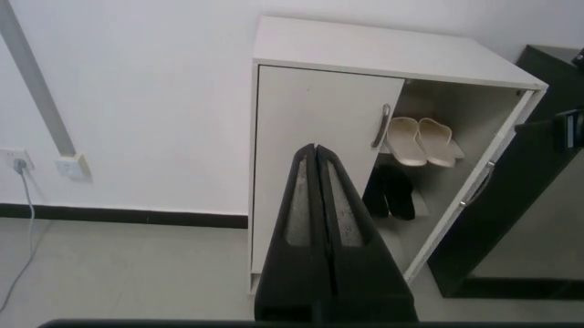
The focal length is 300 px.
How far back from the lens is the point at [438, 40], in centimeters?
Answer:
64.3cm
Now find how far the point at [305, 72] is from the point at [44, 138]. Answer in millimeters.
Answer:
810mm
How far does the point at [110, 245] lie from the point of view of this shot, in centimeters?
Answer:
98.5cm
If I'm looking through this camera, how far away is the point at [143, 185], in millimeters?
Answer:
949mm
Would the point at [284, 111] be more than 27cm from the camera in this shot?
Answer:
Yes
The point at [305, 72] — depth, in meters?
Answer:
0.451m
